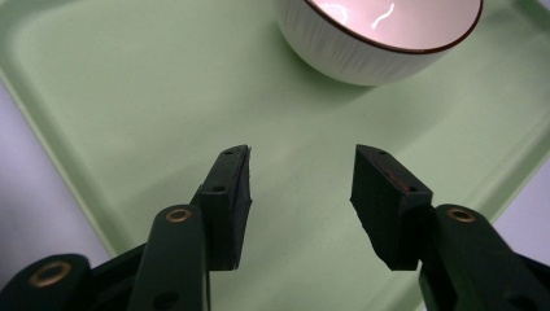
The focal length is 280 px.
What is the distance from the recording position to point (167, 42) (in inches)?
9.14

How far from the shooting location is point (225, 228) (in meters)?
0.08

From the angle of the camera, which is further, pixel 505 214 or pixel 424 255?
pixel 505 214

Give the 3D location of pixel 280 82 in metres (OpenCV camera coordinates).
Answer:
(0.005, -0.064, 0.246)

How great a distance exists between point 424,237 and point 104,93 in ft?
0.74

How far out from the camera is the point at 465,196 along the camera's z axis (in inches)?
9.69

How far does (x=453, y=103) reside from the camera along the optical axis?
0.28 m

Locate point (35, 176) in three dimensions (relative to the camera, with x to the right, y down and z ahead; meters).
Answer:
(-0.158, 0.014, 0.184)

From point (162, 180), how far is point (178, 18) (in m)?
0.14

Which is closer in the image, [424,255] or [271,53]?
[424,255]

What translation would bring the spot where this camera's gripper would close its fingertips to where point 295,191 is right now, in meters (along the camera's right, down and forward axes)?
(0.006, 0.020, 0.104)

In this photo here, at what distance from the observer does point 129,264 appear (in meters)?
0.07

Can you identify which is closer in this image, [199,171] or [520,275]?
[520,275]

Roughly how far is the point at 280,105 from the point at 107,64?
14.0 centimetres

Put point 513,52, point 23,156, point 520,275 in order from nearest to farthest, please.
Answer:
point 520,275 < point 23,156 < point 513,52

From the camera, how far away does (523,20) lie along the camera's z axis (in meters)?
0.34

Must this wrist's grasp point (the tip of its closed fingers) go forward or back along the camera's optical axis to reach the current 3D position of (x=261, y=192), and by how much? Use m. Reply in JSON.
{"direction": "forward", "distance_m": 0.097}

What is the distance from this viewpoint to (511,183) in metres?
0.25

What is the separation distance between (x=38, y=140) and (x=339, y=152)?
220 millimetres

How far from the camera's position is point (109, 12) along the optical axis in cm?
22.6

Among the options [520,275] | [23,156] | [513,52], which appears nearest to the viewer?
[520,275]

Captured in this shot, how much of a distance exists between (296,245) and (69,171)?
162 millimetres

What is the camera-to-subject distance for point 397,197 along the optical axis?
0.253 ft

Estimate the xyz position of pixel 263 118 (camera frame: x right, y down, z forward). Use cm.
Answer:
(-0.9, -3.1, 23.2)

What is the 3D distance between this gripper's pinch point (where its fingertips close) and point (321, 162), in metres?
0.12

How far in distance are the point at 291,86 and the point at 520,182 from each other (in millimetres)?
223

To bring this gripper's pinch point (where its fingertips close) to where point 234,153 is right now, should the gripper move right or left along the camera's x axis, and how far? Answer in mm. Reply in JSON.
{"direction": "left", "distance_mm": 25}
